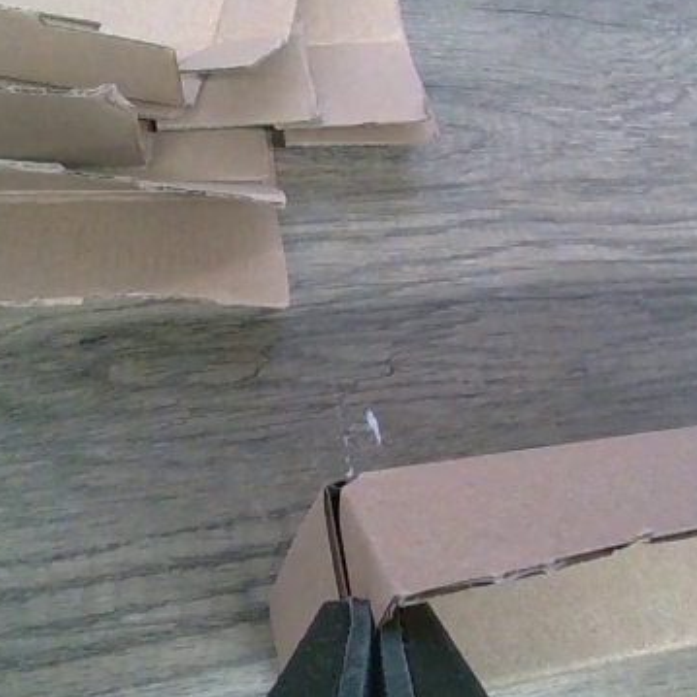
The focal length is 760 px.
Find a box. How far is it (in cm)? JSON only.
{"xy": [585, 554], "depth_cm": 9.3}
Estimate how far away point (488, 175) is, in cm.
29.7
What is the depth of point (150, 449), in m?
0.234
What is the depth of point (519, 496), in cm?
10.3
